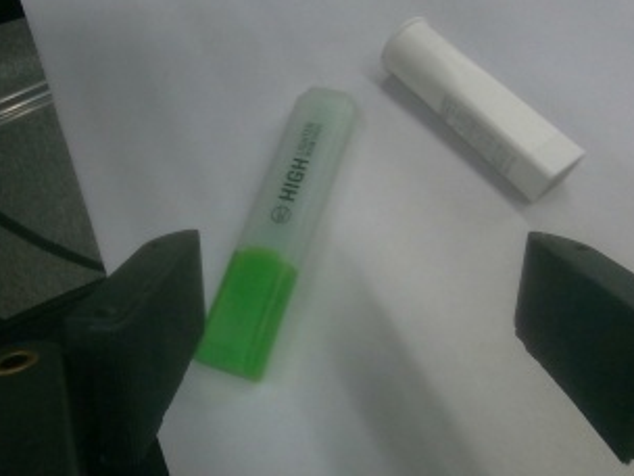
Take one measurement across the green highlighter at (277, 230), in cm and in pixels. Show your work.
Real size ≈ 2.3 cm
Edge pixels: (248, 219), (307, 241)
Size in pixels = √((307 - 248)² + (241 - 219)²) = 63 px
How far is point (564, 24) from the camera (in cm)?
21.6
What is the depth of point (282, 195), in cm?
16.9
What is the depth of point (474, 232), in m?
0.17
